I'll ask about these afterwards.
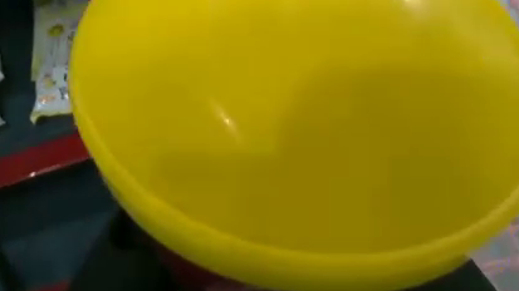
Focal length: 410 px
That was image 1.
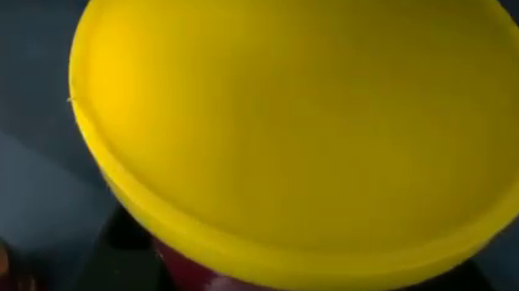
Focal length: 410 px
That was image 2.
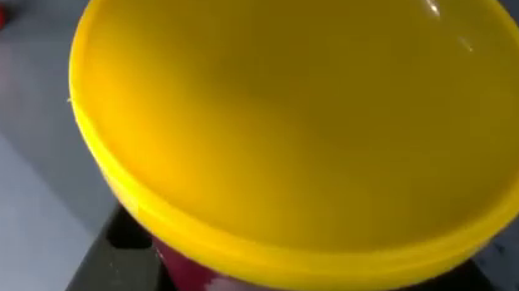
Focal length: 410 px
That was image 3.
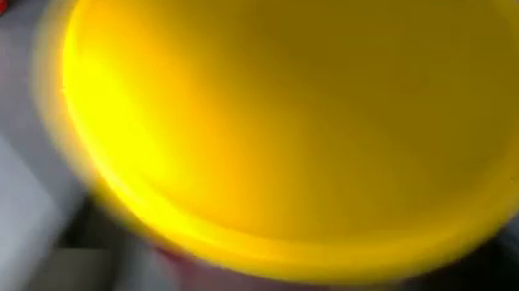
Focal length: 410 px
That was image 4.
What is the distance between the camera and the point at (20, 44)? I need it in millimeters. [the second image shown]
386
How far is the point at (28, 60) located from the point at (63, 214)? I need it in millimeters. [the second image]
176
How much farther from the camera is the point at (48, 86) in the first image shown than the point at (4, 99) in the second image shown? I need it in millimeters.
171
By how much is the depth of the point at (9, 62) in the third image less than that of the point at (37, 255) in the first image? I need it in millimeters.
493
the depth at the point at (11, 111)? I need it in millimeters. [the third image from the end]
340
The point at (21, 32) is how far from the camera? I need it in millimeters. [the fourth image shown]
346
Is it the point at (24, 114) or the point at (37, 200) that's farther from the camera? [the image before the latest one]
point at (24, 114)
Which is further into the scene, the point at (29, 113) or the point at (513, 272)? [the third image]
point at (29, 113)
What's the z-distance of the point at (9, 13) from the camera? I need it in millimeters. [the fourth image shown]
359
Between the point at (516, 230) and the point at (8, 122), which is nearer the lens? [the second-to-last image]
point at (516, 230)
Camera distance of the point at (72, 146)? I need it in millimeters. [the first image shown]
519
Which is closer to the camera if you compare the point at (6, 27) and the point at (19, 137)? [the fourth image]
point at (19, 137)
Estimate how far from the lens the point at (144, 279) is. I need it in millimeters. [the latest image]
235
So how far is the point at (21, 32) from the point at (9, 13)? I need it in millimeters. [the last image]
32
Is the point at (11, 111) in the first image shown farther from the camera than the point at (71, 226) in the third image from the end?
yep
